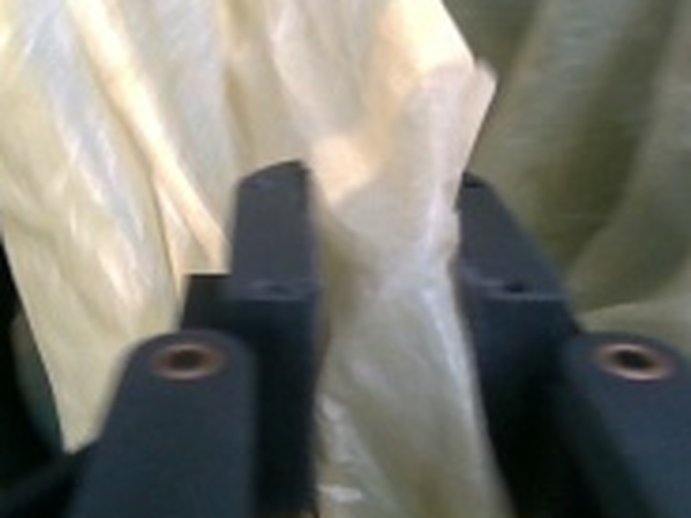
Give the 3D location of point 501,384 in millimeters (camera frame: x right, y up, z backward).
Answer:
(15, -12, -81)

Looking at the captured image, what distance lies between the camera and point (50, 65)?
14.1 centimetres

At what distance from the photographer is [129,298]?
12.7 cm

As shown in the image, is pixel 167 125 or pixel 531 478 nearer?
pixel 531 478

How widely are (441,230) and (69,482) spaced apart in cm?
4.6

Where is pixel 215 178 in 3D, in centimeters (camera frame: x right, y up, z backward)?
(-2.2, 1.4, -13.4)

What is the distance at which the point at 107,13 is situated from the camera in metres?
0.15

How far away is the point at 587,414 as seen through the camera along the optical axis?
6.7 cm

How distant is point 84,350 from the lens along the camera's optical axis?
0.441ft

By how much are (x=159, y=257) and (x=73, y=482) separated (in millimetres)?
69

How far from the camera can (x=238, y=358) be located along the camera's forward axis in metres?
0.07

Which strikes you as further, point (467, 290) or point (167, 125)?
point (167, 125)

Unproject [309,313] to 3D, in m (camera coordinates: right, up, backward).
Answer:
(-0.004, -0.005, -0.078)

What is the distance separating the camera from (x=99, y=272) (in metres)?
0.13

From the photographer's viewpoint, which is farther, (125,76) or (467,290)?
(125,76)

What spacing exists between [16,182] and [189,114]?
1.27 inches

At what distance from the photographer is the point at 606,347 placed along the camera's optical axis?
0.07 meters

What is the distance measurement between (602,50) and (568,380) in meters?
0.18

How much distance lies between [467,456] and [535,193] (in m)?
0.18

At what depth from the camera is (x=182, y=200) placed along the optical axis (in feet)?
0.43
